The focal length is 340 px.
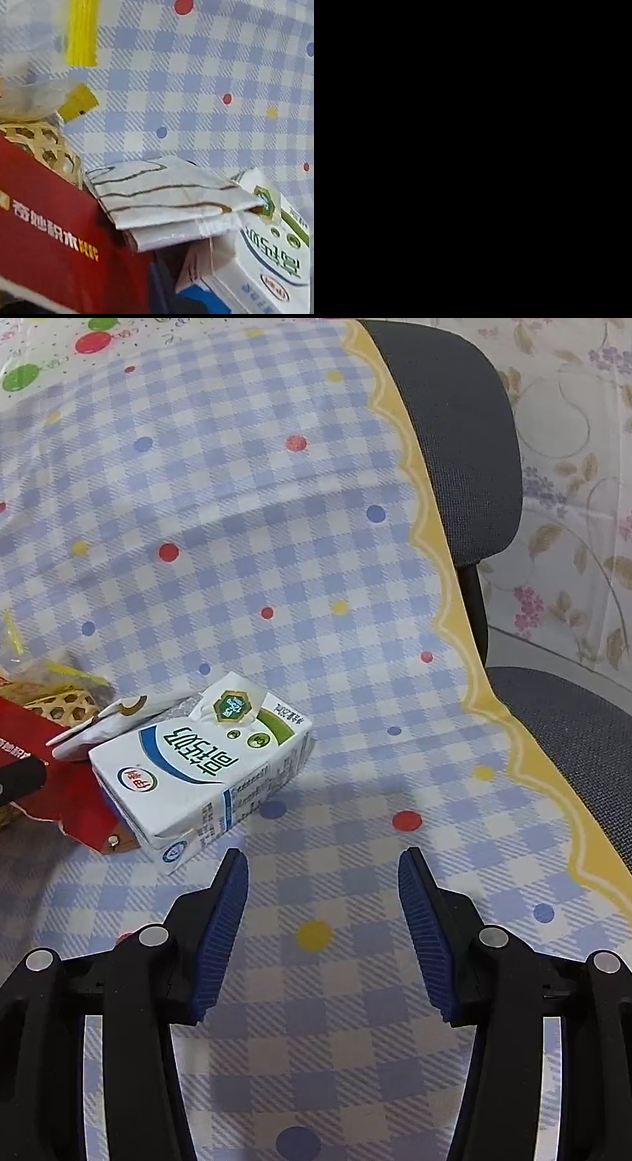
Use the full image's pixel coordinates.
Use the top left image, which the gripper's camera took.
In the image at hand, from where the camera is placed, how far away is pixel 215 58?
258mm

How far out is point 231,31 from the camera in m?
0.25

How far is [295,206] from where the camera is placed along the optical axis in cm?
31.0

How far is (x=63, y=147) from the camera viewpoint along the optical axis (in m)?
0.17

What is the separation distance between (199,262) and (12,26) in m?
0.15

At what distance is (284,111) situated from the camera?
0.31m

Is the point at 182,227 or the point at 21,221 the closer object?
the point at 21,221

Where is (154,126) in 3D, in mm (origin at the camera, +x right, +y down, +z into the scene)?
(-2, -23, 259)

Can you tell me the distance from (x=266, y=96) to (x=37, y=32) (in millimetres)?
206

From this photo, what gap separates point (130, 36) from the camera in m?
0.22

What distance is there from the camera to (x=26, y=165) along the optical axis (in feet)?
0.43

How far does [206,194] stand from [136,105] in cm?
10.4

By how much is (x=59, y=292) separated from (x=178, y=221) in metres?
0.06

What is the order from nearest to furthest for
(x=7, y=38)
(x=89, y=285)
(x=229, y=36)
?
1. (x=89, y=285)
2. (x=7, y=38)
3. (x=229, y=36)

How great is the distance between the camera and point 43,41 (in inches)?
7.21

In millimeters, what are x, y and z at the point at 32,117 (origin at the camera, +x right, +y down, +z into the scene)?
(-63, -21, 166)

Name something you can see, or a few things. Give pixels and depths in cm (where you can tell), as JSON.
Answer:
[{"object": "folded paper", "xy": [158, 195], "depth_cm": 16.7}, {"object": "white milk carton", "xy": [264, 261], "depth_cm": 16.3}, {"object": "yellow strip", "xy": [84, 23]}, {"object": "long red box", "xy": [14, 195], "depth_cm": 11.1}]

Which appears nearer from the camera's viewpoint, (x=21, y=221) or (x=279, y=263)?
(x=21, y=221)
